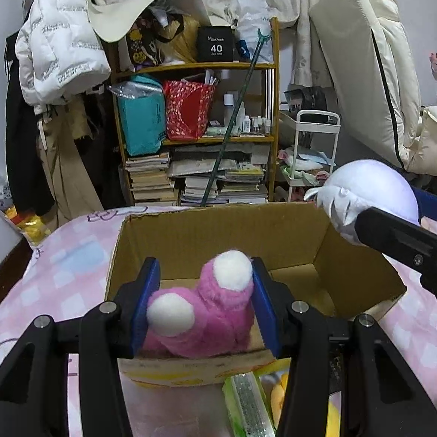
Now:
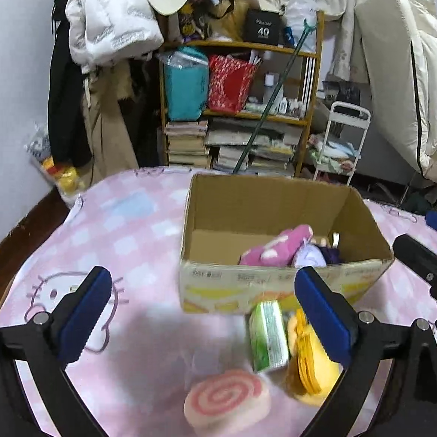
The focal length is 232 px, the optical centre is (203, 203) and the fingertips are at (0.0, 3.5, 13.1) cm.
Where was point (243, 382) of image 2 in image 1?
out of view
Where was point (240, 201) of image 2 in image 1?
[190, 241]
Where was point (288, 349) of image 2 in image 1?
[274, 429]
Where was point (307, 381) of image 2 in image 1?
out of view
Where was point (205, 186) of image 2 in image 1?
[141, 230]
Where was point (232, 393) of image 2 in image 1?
out of view
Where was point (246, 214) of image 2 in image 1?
[204, 256]
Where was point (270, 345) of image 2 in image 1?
[248, 427]
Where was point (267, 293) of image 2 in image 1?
[235, 369]
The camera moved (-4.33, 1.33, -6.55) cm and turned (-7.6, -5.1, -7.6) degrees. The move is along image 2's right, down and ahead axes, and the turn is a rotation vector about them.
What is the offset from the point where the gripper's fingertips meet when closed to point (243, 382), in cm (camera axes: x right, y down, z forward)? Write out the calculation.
In image 1: out of view, so can't triangulate
Depth by eye ≈ 16.3 cm
Right of the camera ≈ 3.7 cm
Down from the camera ≈ 16.4 cm
From the fingertips = (right, down, depth) − fingertips = (3.7, 16.4, 16.3) − (0.0, 3.5, 13.1) = (3.7, 12.9, 3.2) cm
Would closing now pinch that exact spot? no
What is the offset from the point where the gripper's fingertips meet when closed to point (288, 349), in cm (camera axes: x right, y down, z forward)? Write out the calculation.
In image 1: (274, 429)
Lens distortion: too large to triangulate
Depth by eye ≈ 18.7 cm
Right of the camera ≈ 8.5 cm
Down from the camera ≈ 14.7 cm
From the fingertips = (right, down, depth) − fingertips = (8.5, 14.7, 18.7) − (0.0, 3.5, 13.1) = (8.5, 11.2, 5.6) cm
Would closing now pinch that exact spot? no
